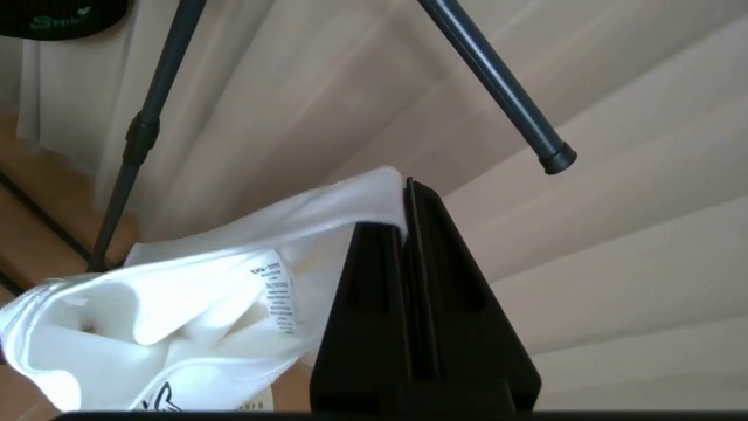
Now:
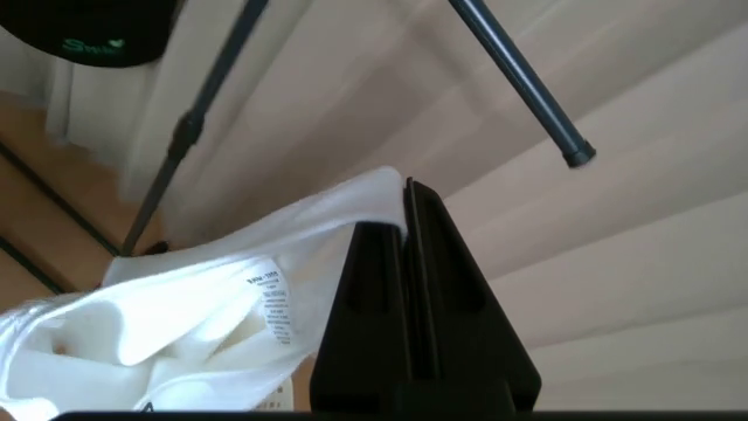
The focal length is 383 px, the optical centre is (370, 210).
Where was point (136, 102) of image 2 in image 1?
[110, 103]
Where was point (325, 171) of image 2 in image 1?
[305, 174]
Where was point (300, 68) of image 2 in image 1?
[274, 66]
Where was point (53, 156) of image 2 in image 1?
[25, 159]
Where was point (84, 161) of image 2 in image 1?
[60, 165]
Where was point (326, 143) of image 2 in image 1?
[305, 145]
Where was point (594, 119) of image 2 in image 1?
[584, 119]
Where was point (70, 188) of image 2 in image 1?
[44, 193]
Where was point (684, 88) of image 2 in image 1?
[680, 84]
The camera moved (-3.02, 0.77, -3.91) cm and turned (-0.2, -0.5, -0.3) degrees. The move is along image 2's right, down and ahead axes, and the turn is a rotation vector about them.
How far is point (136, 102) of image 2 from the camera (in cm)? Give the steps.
Match in image 1: (110, 103)
Lens distortion: small
Corrected for the turn = (110, 103) rotated by (0.2, 0.5, 0.3) degrees = (115, 101)
Shift in x = 115 - 136 = -21 px
Pixels from centre = 115 - 370 = -255 px
Depth = (focal length * move right - pixels from centre * move ahead) / shift = (383 * (-3.02) - (-255) * (-3.91)) / (-21) = (-1156.66 - 997.05) / (-21) = -2153.71 / (-21) = 102.6 cm
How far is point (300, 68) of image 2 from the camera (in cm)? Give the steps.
Match in image 1: (274, 66)
Lens distortion: small
Corrected for the turn = (274, 66) rotated by (0.2, 0.5, 0.3) degrees = (278, 64)
Shift in x = 278 - 300 = -22 px
Pixels from centre = 278 - 370 = -92 px
Depth = (focal length * move right - pixels from centre * move ahead) / shift = (383 * (-3.02) - (-92) * (-3.91)) / (-22) = (-1156.66 - 359.72) / (-22) = -1516.38 / (-22) = 68.9 cm
